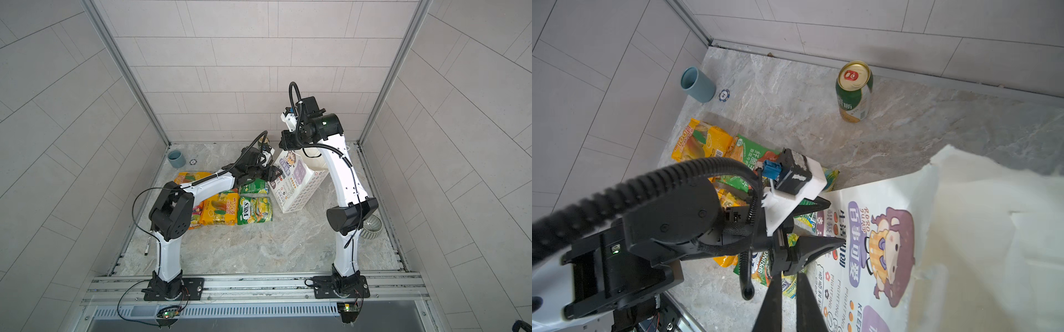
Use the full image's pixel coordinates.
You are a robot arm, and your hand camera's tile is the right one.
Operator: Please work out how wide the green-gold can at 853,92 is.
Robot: The green-gold can at 853,92: about 6.4 centimeters.
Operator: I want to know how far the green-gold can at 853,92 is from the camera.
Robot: I'd estimate 32.6 centimeters.
